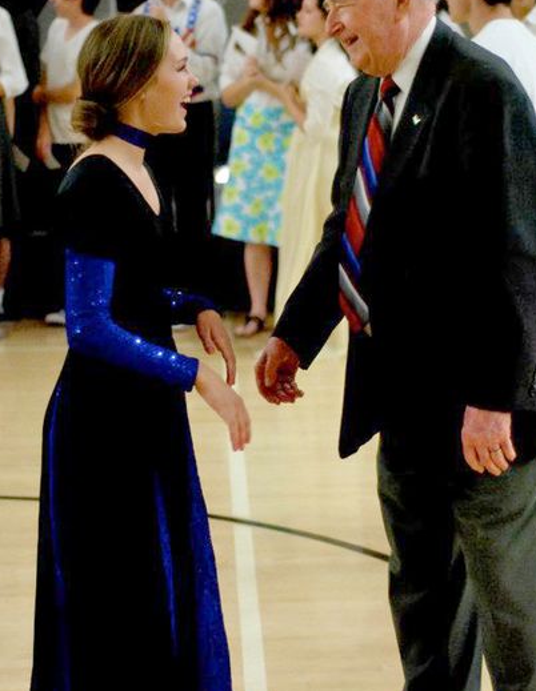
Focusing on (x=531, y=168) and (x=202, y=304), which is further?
(x=202, y=304)

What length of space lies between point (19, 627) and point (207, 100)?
13.6 ft

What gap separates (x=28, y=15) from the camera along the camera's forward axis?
7.68 metres

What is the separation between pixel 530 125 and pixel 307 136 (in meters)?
4.68

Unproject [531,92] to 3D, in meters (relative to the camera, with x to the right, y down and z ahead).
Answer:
(0.77, -0.75, 4.25)

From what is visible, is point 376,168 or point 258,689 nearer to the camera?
point 376,168

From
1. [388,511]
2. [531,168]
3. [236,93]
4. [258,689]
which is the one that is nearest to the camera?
[531,168]

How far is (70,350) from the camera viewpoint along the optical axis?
8.56ft

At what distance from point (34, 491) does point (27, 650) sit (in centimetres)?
132

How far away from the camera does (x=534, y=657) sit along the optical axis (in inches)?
99.5

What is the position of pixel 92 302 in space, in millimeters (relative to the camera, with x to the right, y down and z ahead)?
(-300, -73, 2487)

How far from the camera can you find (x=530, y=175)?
229cm

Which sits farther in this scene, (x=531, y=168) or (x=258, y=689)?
(x=258, y=689)

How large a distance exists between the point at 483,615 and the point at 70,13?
5509 mm

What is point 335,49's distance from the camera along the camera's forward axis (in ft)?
21.9

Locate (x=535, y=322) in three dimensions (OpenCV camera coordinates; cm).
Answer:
(43, -4, 230)

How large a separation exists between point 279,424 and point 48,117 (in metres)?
2.69

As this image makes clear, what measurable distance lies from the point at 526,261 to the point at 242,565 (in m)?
2.12

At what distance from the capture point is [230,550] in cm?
433

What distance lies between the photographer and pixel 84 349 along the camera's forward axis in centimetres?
251

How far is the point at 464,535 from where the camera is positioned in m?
2.55

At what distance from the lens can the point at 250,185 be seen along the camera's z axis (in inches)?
294

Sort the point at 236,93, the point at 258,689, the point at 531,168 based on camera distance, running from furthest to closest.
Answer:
the point at 236,93 → the point at 258,689 → the point at 531,168
